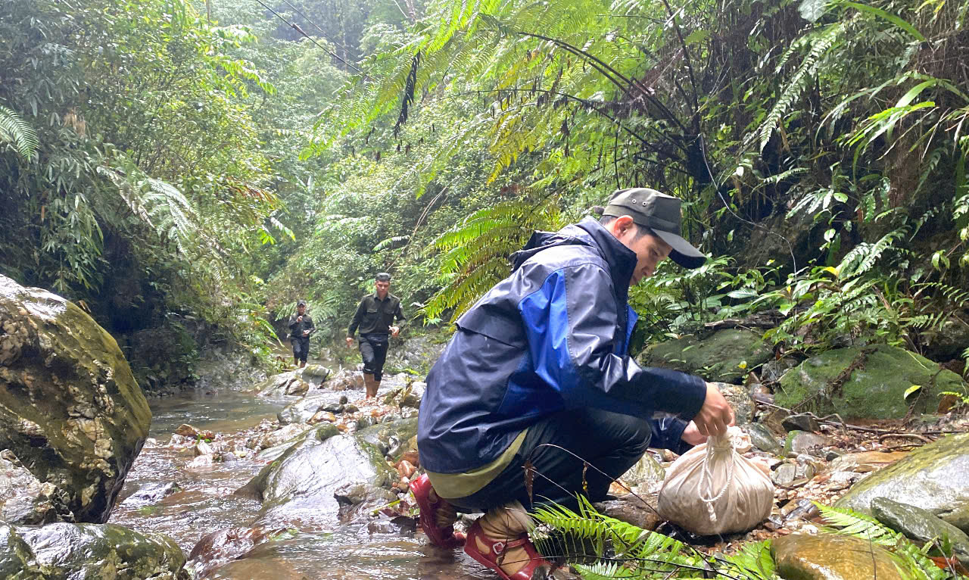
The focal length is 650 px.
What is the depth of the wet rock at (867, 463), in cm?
286.5
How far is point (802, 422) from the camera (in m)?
3.568
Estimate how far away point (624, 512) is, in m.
2.615
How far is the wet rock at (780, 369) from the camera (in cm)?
430.1
